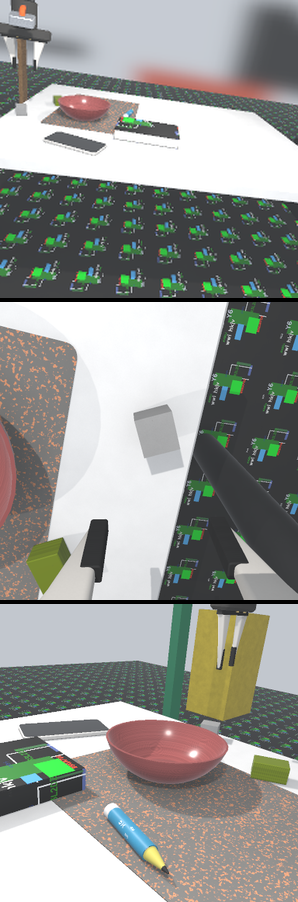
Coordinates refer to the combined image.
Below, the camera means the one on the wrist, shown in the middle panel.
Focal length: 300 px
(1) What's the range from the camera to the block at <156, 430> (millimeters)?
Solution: Somewhere near 237mm.
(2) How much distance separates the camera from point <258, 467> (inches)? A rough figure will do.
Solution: Looks like 40in.
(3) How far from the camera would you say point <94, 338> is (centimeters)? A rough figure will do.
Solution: 24cm or so.
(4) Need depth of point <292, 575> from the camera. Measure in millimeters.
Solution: That's 399mm.
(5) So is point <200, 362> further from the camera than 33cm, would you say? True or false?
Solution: False.
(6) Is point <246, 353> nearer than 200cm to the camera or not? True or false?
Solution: True.
